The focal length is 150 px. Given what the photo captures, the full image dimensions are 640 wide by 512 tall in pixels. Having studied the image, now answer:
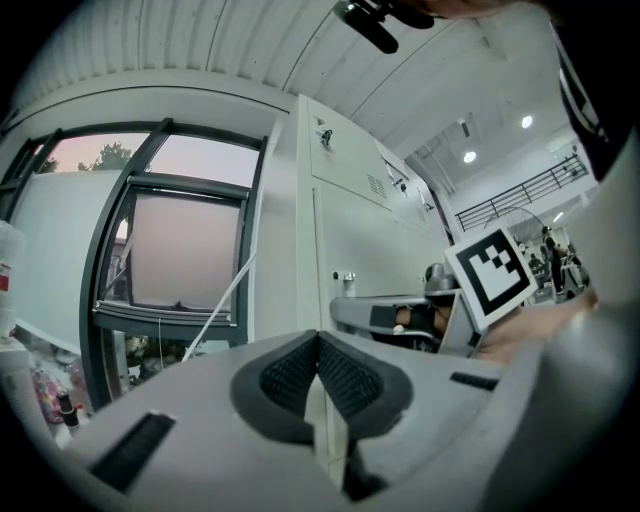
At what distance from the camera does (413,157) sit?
3331mm

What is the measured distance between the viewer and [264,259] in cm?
38.8

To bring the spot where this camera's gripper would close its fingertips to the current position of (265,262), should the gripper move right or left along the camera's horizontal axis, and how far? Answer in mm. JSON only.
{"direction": "left", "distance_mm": 144}

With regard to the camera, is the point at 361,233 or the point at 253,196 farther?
the point at 253,196

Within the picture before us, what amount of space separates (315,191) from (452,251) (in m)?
0.216

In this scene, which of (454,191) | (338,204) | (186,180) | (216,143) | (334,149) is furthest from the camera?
(454,191)

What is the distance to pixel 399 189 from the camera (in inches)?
18.62

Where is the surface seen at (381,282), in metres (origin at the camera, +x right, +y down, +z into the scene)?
(0.114, 0.049, 0.261)

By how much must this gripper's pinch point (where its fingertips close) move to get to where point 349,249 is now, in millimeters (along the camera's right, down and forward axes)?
(42, -64, 134)

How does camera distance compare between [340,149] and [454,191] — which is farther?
[454,191]

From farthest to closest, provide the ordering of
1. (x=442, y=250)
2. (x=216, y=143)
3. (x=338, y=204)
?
(x=216, y=143) > (x=442, y=250) > (x=338, y=204)

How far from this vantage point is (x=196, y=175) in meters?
0.833

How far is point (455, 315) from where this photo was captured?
0.268ft

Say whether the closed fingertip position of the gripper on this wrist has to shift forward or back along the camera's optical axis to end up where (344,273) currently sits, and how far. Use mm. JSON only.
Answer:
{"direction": "forward", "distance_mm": 110}

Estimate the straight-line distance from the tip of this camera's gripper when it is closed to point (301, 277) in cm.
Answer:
8.6

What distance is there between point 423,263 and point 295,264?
1.290ft

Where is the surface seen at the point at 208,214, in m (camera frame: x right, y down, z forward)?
(-0.719, -0.270, 0.836)

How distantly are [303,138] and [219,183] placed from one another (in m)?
0.833

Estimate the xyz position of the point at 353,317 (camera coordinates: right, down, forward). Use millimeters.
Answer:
(34, 61, 141)

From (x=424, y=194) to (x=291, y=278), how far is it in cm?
84.4

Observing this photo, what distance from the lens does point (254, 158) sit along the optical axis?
3.673 feet

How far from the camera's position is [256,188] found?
3.032ft

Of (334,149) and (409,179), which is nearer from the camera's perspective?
(334,149)

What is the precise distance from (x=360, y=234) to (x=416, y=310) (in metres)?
0.184

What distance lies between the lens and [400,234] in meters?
0.361

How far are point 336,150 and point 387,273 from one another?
1.042 ft

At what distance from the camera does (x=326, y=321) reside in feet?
0.600
